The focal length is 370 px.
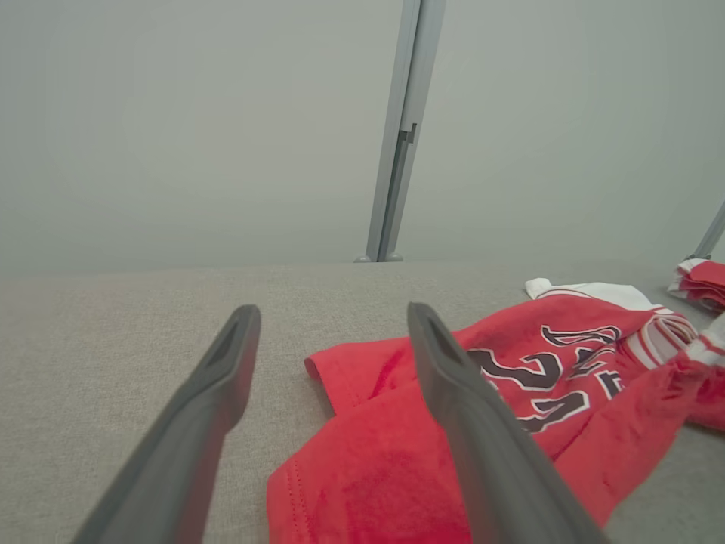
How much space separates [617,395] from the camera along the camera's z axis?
23.7 cm

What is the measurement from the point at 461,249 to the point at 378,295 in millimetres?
532

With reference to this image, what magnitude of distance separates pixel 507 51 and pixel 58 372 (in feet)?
2.572

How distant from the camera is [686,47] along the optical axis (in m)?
0.762

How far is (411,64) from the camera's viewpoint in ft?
2.095

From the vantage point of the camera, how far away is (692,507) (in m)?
0.219

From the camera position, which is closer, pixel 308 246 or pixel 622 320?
pixel 622 320

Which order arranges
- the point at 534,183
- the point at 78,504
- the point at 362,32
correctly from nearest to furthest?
the point at 78,504, the point at 362,32, the point at 534,183

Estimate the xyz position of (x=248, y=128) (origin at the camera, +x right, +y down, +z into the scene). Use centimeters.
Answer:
(-18.4, -23.1, 58.6)

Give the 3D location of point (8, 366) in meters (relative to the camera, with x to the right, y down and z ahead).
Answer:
(-0.240, 0.064, 0.234)

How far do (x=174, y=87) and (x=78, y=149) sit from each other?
0.169 meters

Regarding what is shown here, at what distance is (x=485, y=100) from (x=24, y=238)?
0.820m

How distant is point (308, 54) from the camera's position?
1.853 feet

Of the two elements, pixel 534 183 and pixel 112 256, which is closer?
pixel 112 256

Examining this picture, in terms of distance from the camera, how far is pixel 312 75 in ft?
1.908

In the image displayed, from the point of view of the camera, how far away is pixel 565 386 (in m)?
0.268

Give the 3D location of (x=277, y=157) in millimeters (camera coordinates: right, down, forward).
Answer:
(-145, -194, 625)

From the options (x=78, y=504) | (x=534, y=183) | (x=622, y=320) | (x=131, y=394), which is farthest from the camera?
(x=534, y=183)

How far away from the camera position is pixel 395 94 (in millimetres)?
647

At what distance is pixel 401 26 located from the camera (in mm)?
593

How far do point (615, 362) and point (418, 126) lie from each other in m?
0.540

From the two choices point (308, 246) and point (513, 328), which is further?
point (308, 246)

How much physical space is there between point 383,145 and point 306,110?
155 mm
